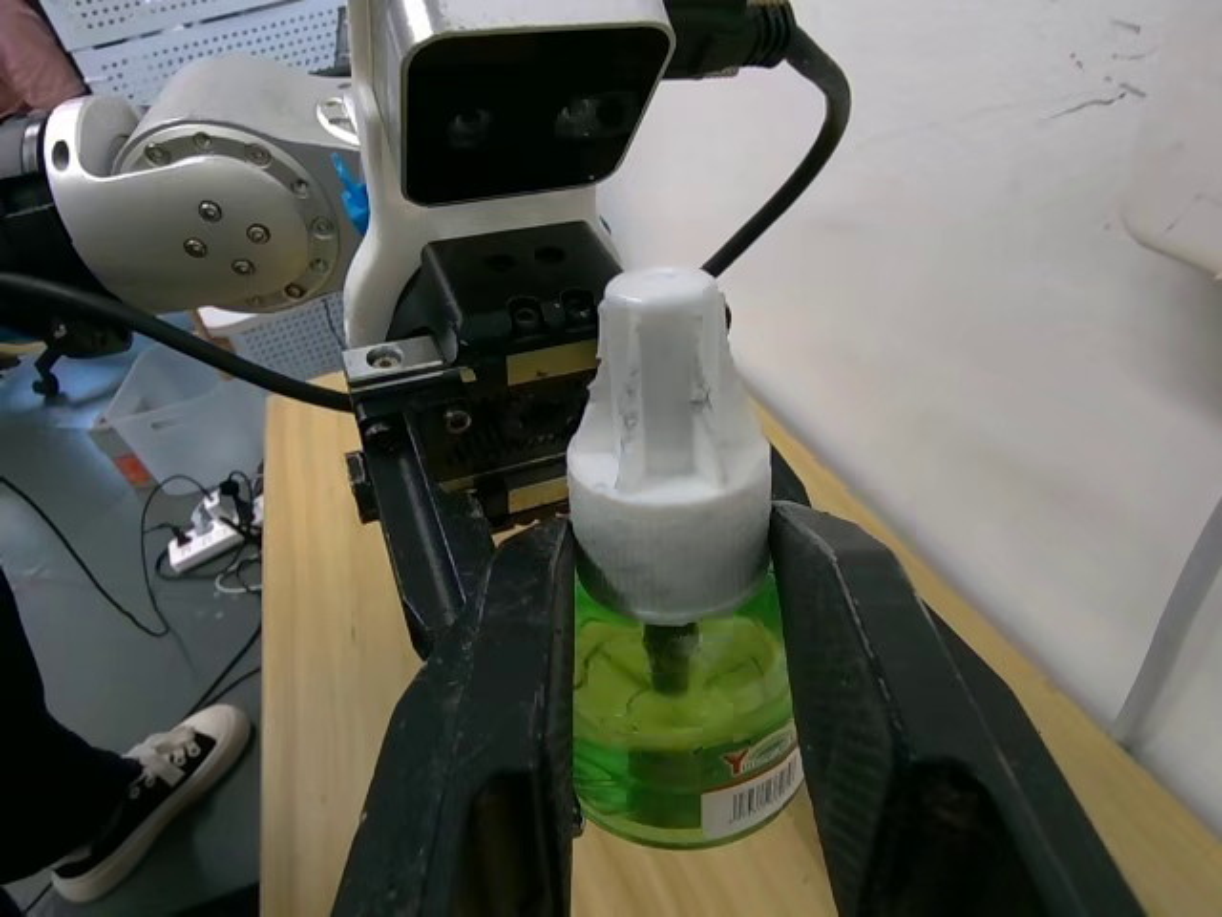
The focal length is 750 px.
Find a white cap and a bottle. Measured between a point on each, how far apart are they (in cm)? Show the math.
White cap: pixel (669, 449), depth ~ 8.8 cm
Bottle: pixel (684, 736), depth ~ 10.1 cm
Offset across the image ~ 3.9 cm
Depth offset = 10.1 - 8.8 = 1.3 cm
Distance = sqrt(offset across the image**2 + depth offset**2) = sqrt(3.9**2 + 1.3**2) = 4.1 cm
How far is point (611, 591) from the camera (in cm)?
9.6
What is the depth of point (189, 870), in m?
0.891
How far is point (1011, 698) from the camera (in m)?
0.064
